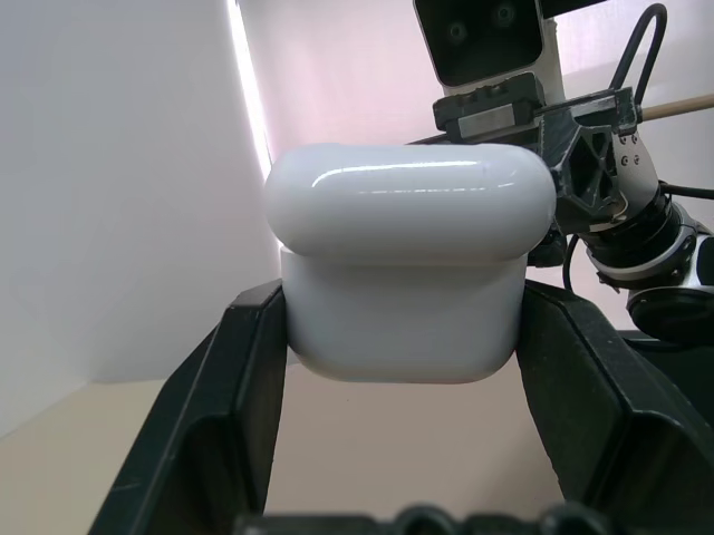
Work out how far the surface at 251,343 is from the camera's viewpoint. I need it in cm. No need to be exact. Approx. 7 centimetres
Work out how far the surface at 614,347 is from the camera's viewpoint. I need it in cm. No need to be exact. Approx. 7 centimetres
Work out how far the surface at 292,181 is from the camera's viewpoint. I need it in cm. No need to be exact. Approx. 7 centimetres
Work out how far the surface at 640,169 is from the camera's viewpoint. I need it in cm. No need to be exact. Approx. 25 centimetres
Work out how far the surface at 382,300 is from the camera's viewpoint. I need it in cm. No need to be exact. Approx. 9 centimetres
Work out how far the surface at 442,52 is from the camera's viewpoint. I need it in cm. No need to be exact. Approx. 16 centimetres
